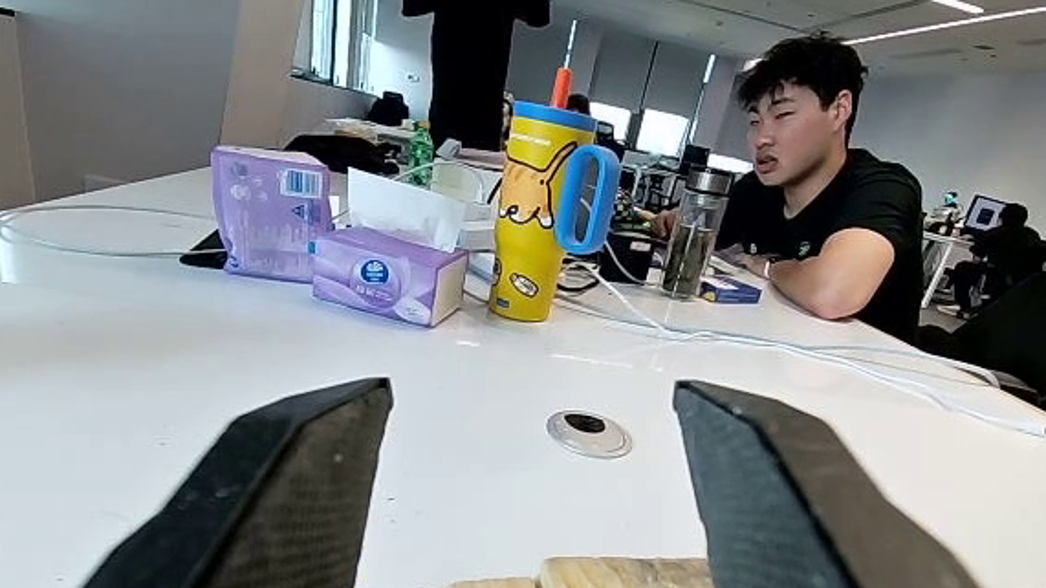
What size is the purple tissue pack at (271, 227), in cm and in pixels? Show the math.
Actual size ~ 11.6 cm
Endpoints: (271, 151), (271, 277)
Size in pixels = 277 - 151 = 126 px
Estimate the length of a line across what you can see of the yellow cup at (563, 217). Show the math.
Actual size ~ 10.9 cm
Endpoints: (501, 208), (608, 225)
Size in pixels = sqrt((608 - 501)**2 + (225 - 208)**2) = 108 px
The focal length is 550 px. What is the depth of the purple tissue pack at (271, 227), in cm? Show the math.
Distance = focal length * actual size / size in pixels = 550 * 11.6 / 126 = 50.6 cm
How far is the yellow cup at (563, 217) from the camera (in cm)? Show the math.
Distance = focal length * actual size / size in pixels = 550 * 10.9 / 108 = 55.5 cm
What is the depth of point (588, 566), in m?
0.219
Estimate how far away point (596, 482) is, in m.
0.317
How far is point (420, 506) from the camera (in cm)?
26.8
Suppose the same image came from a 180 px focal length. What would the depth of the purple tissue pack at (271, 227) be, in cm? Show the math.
Distance = focal length * actual size / size in pixels = 180 * 11.6 / 126 = 16.6 cm
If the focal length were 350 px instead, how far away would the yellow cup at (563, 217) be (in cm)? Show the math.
Distance = focal length * actual size / size in pixels = 350 * 10.9 / 108 = 35.3 cm
